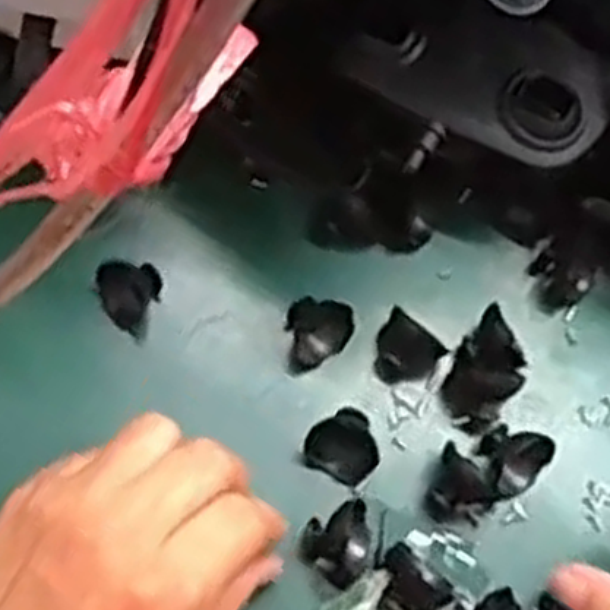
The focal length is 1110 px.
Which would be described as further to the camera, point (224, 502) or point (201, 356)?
point (201, 356)

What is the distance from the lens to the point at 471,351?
0.44m

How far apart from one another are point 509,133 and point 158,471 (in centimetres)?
19.0

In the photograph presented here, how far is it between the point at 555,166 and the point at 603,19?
0.07 metres

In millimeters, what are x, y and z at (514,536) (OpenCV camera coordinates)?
(75, 83, 430)

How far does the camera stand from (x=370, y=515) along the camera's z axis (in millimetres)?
424

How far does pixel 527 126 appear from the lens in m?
0.44

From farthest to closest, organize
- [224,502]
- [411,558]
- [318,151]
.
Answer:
1. [318,151]
2. [411,558]
3. [224,502]

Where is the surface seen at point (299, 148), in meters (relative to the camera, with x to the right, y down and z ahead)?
(-0.003, -0.065, 0.459)

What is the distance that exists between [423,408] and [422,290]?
1.97 inches

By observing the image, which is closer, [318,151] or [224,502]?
[224,502]

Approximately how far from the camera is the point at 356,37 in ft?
1.44

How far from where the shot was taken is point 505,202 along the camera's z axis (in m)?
0.47

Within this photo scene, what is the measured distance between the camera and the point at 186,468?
0.36m

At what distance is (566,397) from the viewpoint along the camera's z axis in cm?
45.1

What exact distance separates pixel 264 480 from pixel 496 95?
0.17 meters

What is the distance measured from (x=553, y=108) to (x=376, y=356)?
0.12m

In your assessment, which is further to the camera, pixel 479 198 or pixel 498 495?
pixel 479 198

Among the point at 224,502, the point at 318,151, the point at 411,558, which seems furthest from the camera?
the point at 318,151

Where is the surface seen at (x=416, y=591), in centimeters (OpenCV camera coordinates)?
(3.7, 9.9, 41.1)

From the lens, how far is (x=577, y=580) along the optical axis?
382 mm

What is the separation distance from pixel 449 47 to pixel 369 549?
192 mm

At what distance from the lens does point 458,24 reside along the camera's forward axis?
1.421 feet
